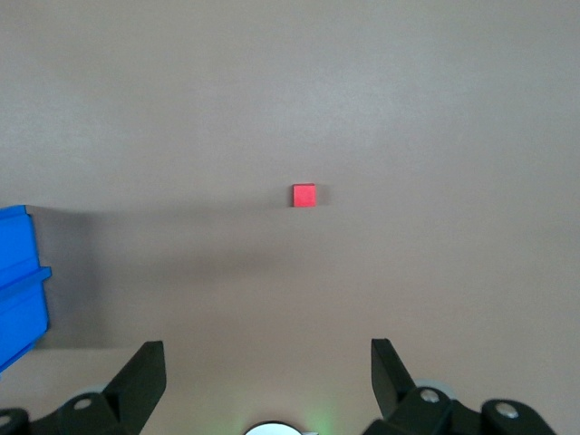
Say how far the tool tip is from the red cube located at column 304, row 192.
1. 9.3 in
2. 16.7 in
2.
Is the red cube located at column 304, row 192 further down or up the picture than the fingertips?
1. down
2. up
2.
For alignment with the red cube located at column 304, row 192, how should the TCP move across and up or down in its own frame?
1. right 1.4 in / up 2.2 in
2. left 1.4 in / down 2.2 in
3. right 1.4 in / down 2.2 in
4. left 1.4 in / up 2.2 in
1.
